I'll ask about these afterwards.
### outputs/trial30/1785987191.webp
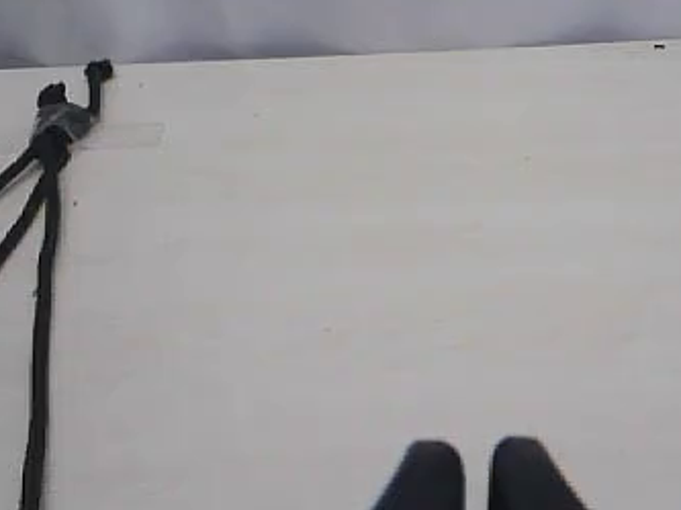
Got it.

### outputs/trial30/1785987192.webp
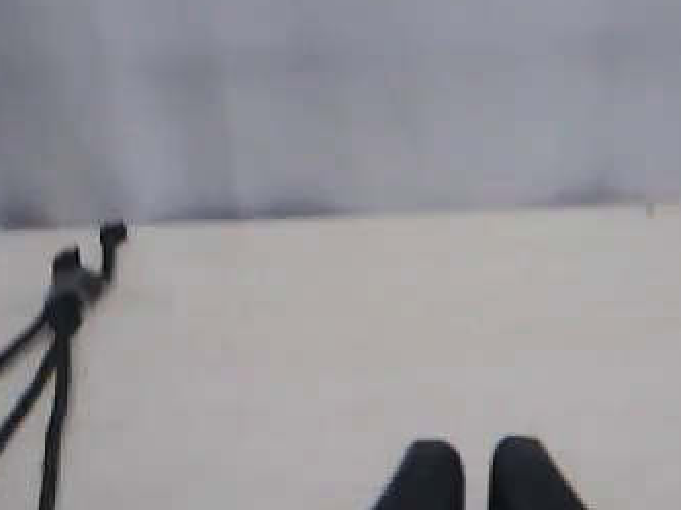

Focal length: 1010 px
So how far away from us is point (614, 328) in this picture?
57.1 centimeters
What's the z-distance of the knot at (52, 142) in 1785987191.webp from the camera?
60.8 centimeters
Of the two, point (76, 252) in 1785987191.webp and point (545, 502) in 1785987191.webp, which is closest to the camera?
Point (545, 502) in 1785987191.webp
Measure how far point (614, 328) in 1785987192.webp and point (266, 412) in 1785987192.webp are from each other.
20.5 centimeters
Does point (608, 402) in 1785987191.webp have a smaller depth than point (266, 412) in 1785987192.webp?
Yep
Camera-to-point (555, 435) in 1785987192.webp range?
48.6 centimeters
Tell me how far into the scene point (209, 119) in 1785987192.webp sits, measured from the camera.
72.3 centimeters
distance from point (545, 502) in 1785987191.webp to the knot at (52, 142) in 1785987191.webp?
55.1 centimeters
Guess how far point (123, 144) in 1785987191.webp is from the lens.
62.7 centimeters
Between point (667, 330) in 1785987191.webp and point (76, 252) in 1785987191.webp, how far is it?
29.3 centimeters
